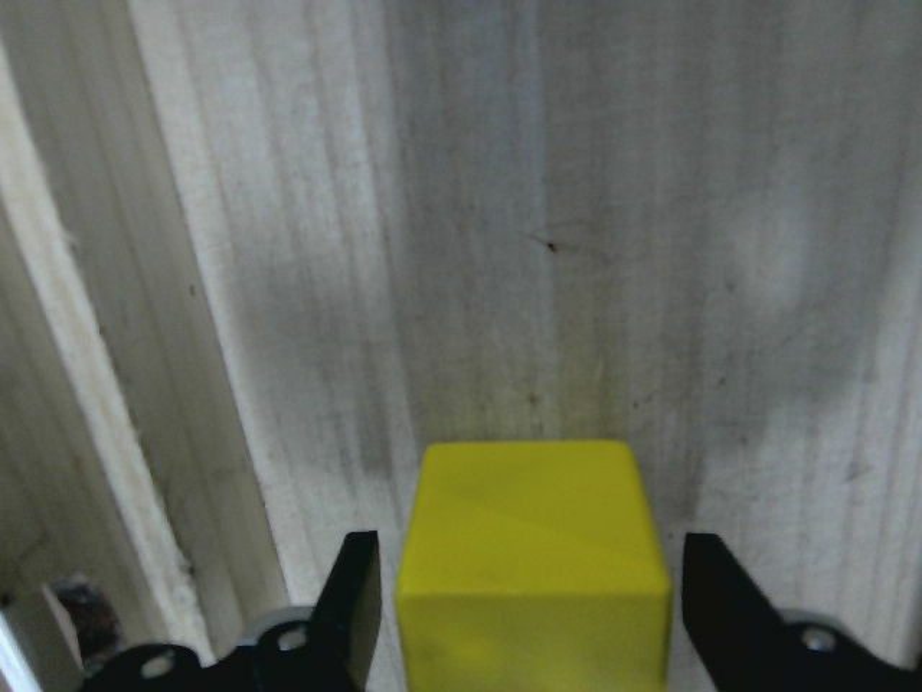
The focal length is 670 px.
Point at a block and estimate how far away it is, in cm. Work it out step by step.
Location: (533, 583)
Edge pixels: (401, 566), (664, 566)
Size in the image = 664 − 401 = 263 px
Real size ≈ 4.8 cm
Depth = focal length × real size / size in the image = 670 × 4.8 / 263 = 12.2 cm
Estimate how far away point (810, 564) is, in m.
0.171
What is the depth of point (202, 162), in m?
0.136
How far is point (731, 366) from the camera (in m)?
0.150
